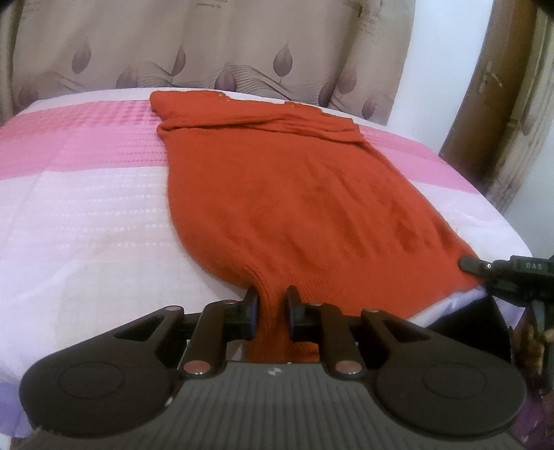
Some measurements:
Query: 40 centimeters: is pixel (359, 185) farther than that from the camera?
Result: No.
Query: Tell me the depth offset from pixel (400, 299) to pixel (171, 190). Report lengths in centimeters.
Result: Roughly 4.3 centimeters farther from the camera.
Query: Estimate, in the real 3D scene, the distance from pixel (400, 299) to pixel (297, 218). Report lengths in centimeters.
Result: Straight line: 11.0 centimeters.
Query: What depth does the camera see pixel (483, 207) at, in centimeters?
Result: 46.4 centimeters, roughly.
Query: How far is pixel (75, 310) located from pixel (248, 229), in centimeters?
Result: Just about 13.9 centimeters.
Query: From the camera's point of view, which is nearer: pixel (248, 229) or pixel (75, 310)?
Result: Going with pixel (75, 310).
